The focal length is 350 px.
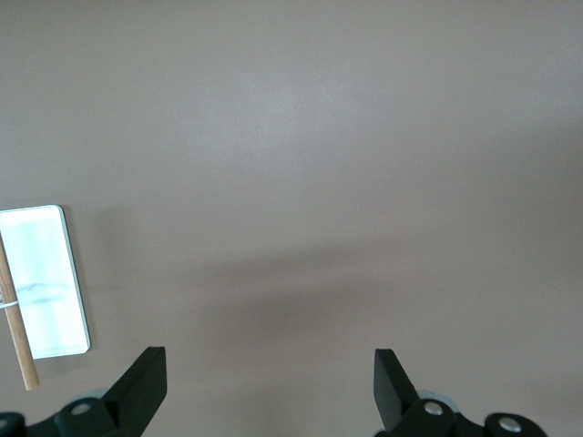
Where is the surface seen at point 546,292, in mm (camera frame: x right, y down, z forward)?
(411, 115, 570)

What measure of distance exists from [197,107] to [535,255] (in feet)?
1.886

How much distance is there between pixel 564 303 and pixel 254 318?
1.664ft

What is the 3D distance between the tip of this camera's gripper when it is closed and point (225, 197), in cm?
40.0

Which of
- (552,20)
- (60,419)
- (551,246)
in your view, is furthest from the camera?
(551,246)

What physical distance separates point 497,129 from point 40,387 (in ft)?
2.760

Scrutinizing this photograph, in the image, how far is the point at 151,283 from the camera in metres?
0.559

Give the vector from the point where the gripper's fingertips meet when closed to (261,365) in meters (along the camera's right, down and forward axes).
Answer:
(-0.043, 0.175, 0.419)

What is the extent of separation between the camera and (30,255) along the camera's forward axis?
54.4cm

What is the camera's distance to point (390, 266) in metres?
0.560

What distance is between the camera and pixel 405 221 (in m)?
0.549

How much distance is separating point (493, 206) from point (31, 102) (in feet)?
2.341

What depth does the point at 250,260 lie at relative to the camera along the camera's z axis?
1.822 ft

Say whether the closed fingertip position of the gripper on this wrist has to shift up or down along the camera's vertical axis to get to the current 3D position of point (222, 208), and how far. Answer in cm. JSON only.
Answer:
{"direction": "up", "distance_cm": 8.3}

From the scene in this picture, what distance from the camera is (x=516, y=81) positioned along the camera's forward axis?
51.9 centimetres

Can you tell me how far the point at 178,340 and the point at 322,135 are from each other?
39.9 cm

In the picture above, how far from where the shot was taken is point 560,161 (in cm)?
53.8

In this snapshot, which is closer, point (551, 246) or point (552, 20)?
point (552, 20)

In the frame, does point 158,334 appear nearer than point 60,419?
No

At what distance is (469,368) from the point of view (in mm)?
589

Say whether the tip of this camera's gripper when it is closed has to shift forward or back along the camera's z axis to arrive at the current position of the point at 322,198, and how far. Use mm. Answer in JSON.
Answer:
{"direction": "forward", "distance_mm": 377}

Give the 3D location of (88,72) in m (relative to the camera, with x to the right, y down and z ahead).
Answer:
(-0.299, -0.218, 0.509)

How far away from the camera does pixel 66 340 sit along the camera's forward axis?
0.564m

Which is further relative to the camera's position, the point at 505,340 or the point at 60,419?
the point at 505,340

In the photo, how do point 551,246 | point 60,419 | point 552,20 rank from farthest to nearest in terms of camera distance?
point 551,246 → point 552,20 → point 60,419

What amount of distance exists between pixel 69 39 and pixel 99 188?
0.702 feet

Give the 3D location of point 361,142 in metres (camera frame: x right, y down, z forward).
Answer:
(0.100, -0.120, 0.530)
